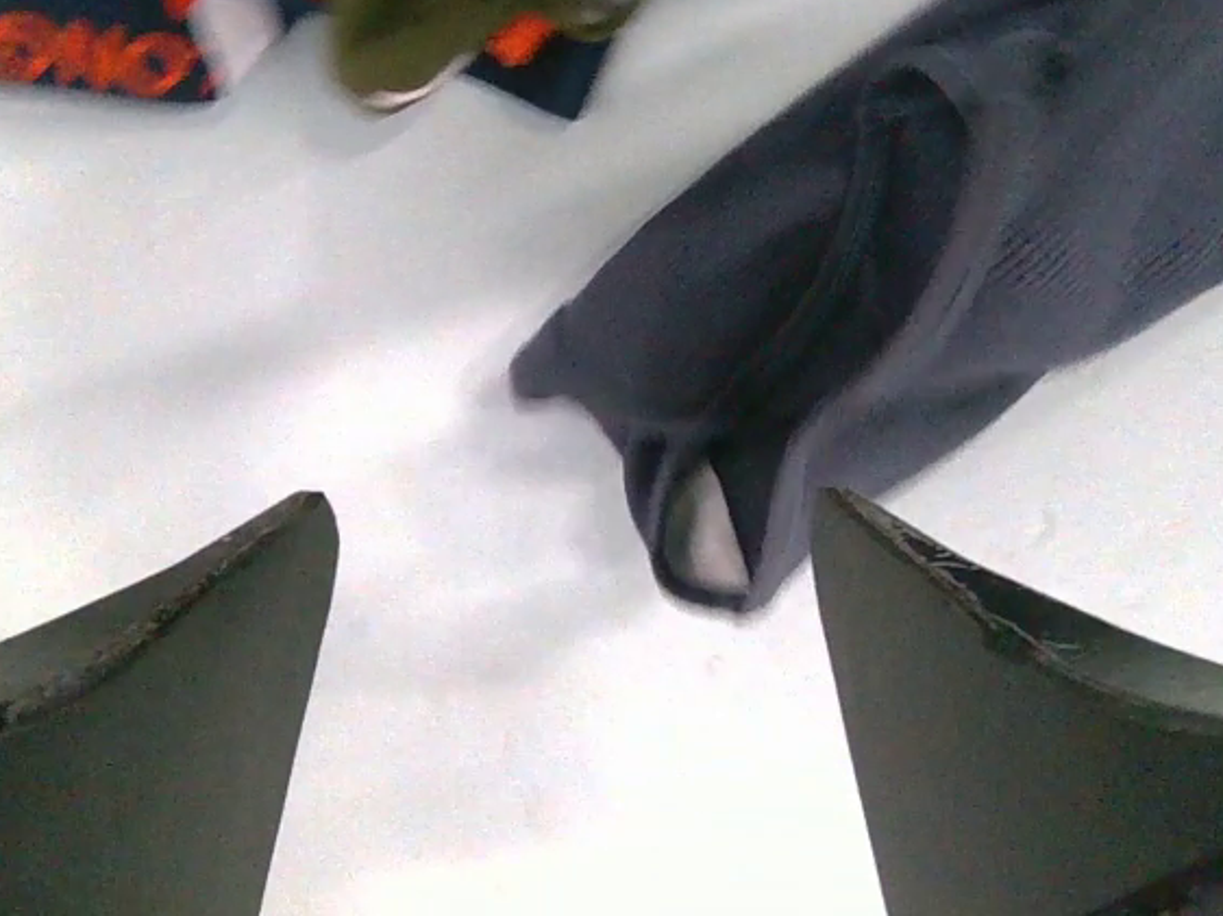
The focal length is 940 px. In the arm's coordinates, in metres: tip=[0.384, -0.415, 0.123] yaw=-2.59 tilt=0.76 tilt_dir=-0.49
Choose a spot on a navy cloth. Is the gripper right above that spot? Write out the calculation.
Navy cloth: pixel (1208, 57)
Where the gripper would land: (729, 396)
Gap right in the image ≈ 0.090 m
Gap up in the image ≈ 0.074 m
Image right, in the arm's axes = (cos(yaw), sin(yaw)) = (cos(-2.59), sin(-2.59)) = (-0.852, -0.524)
Image up, in the arm's axes = (-sin(yaw), cos(yaw)) = (0.524, -0.852)
Move = gap right × image right + gap up × image up = 0.090 × (-0.852, -0.524) + 0.074 × (0.524, -0.852) = (-0.038, -0.110) m
New position = tip + move = (0.384, -0.415) + (-0.038, -0.110) = (0.346, -0.525) m
Length of the move = √((-0.038)² + (-0.110)²) = 0.116 m
Lined up (within 0.02 m)? 0.116 ≥ 0.02, so no
